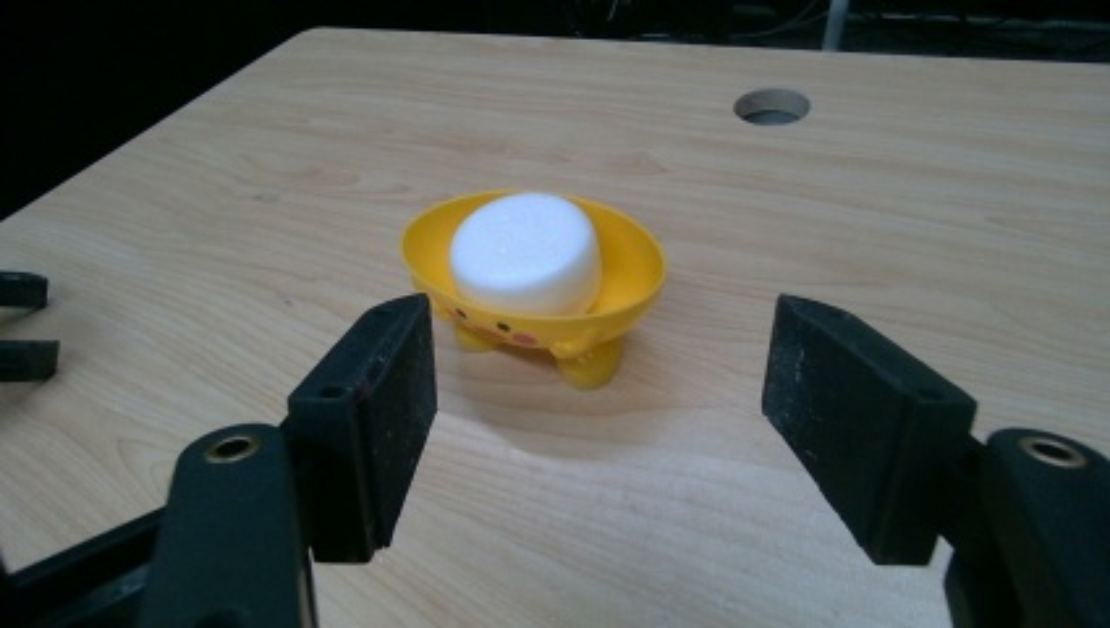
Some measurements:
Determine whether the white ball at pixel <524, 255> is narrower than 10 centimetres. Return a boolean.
true
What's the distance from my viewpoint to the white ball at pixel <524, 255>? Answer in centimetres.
23.4 centimetres
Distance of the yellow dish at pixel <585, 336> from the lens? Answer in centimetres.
22.3 centimetres
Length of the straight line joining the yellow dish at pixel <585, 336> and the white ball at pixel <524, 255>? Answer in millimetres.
42 millimetres
